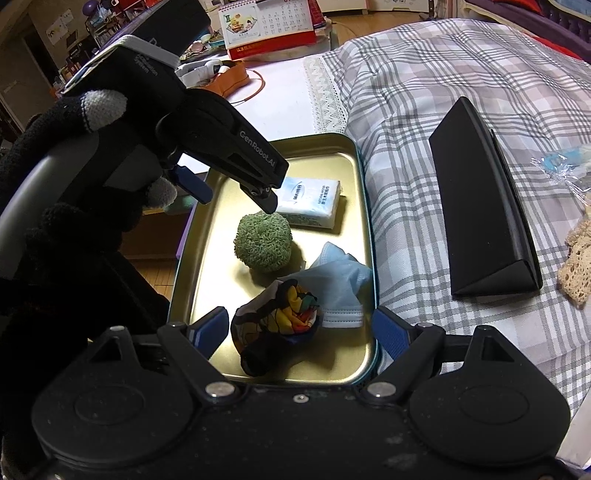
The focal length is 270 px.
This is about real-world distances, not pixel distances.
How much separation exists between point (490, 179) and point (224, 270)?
0.900 feet

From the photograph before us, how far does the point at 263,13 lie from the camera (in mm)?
536

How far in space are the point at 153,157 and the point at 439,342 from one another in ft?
0.568

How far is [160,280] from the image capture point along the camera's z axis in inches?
27.08

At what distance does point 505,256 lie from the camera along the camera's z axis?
12.5cm

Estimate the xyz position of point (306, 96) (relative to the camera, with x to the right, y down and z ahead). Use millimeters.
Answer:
(7, -295, 500)

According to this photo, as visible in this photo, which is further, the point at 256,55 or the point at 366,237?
the point at 256,55

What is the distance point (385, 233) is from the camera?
0.237 meters

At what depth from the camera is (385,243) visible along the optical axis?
23.4 cm

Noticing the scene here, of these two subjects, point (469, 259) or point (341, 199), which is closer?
point (469, 259)

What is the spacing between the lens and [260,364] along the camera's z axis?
20.5 cm

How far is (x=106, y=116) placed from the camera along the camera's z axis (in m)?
0.093

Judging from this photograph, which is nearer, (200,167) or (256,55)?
(200,167)

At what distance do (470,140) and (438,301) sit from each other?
126 millimetres

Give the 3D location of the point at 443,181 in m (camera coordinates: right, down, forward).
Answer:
(0.120, -0.053, 0.211)

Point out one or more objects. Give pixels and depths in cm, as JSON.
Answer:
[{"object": "white tissue packet", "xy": [312, 201], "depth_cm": 29.1}, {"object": "crumpled pale-blue face mask", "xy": [342, 284], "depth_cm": 22.4}, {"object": "balled multicoloured printed cloth", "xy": [275, 325], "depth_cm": 20.2}]

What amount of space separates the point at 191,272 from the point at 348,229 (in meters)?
0.184

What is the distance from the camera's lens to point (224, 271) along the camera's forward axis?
30.3 cm
